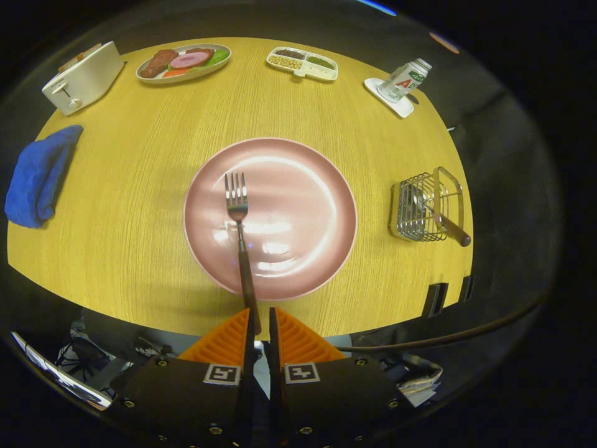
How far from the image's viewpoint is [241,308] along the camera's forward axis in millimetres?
222

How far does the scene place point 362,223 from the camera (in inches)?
11.53

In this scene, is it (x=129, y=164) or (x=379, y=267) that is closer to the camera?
(x=129, y=164)

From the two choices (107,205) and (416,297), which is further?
(416,297)

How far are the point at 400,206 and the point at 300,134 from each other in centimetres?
19.7

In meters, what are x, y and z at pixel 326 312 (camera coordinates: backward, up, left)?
(-0.254, -0.137, -0.042)

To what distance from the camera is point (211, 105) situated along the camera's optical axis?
25.3 centimetres

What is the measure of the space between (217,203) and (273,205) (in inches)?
2.64

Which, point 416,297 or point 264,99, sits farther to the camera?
point 416,297

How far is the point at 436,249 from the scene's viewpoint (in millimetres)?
346

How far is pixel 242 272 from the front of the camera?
0.658 feet

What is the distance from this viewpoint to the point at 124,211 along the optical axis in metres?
0.194

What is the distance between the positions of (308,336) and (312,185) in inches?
8.12

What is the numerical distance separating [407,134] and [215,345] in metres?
0.521

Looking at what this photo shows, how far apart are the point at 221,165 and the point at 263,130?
103mm

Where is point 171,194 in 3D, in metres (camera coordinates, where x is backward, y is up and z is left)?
(-0.218, 0.045, 0.157)

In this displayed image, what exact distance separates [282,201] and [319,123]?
0.591ft

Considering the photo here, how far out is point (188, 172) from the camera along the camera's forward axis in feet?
0.749

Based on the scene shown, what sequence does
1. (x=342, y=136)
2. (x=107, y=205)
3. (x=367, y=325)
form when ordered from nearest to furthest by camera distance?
(x=107, y=205) < (x=367, y=325) < (x=342, y=136)

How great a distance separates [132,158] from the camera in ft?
0.674

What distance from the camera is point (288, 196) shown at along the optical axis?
0.825ft

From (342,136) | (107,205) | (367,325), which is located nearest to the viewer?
(107,205)

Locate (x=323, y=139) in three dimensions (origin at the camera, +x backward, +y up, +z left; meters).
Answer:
(-0.298, 0.153, -0.044)
